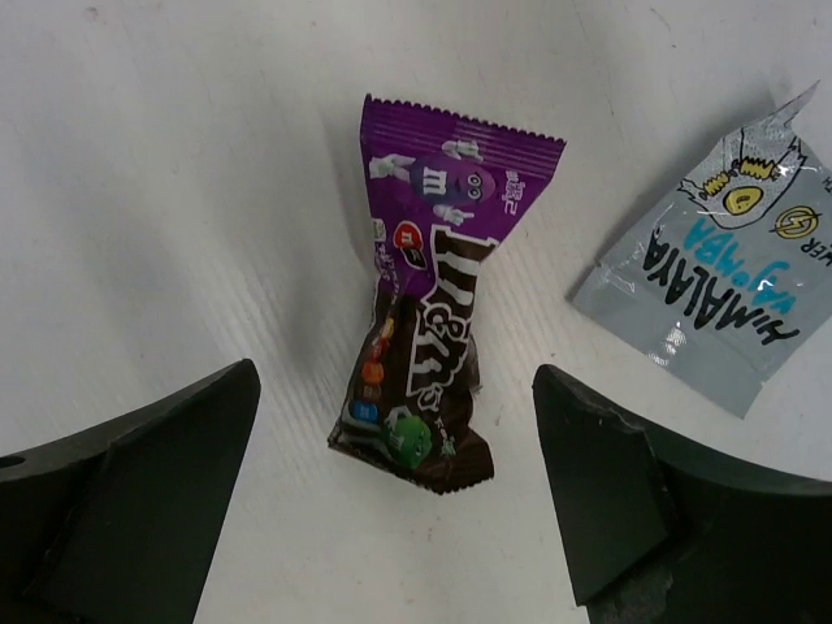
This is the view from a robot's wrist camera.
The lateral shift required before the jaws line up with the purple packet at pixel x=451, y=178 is 0.7in to the right.
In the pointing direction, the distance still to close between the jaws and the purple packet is 2.0in.
